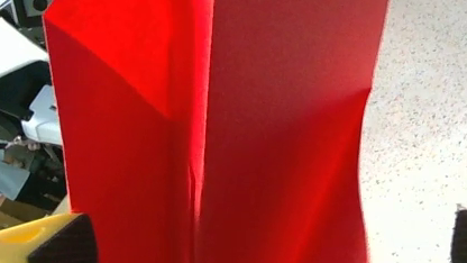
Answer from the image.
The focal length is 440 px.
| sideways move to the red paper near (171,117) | Left 2.4 centimeters |
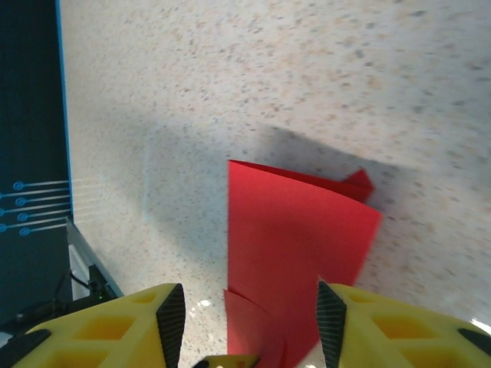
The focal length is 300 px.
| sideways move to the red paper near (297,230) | Right 2.6 centimeters |
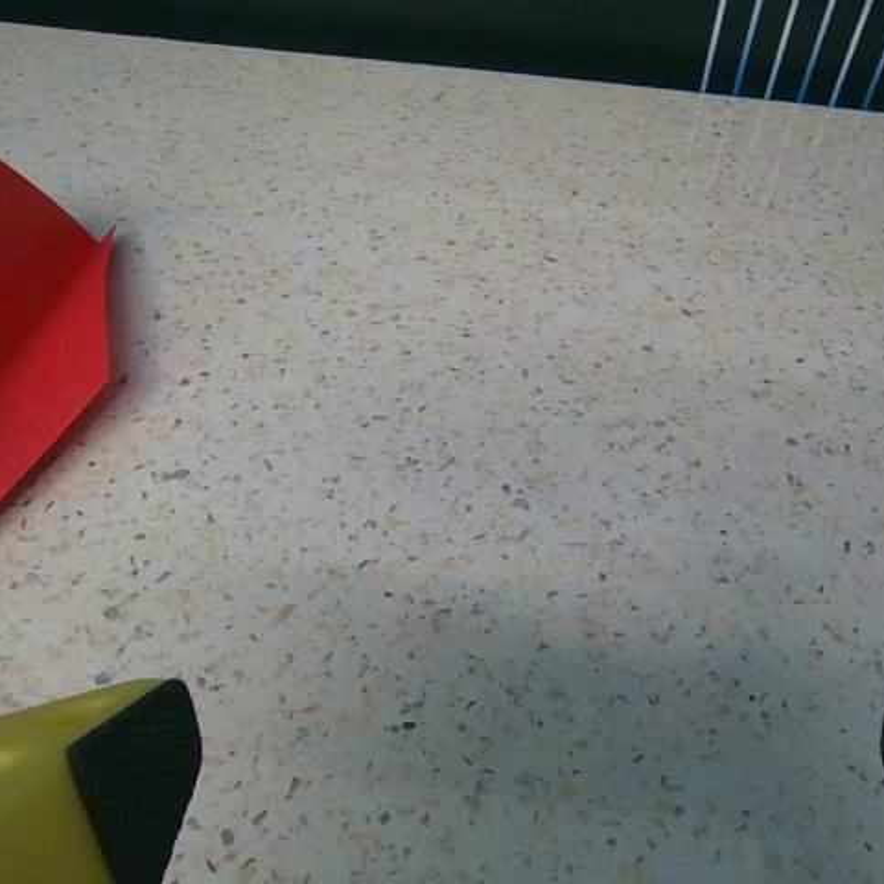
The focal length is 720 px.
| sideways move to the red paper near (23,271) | Left 17.1 centimeters |
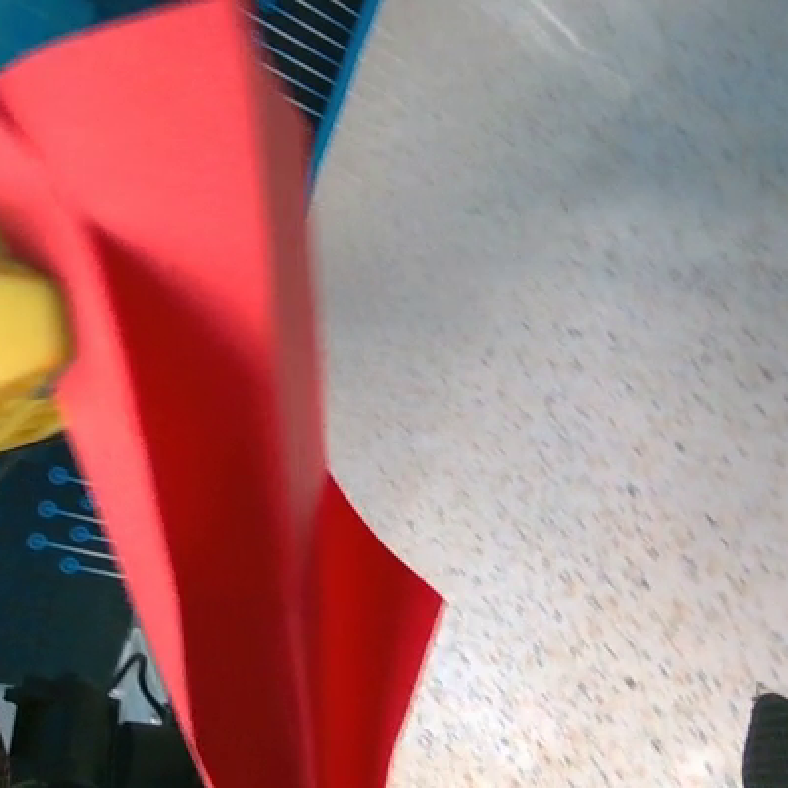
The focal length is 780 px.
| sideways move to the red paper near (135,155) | Left 3.9 centimeters |
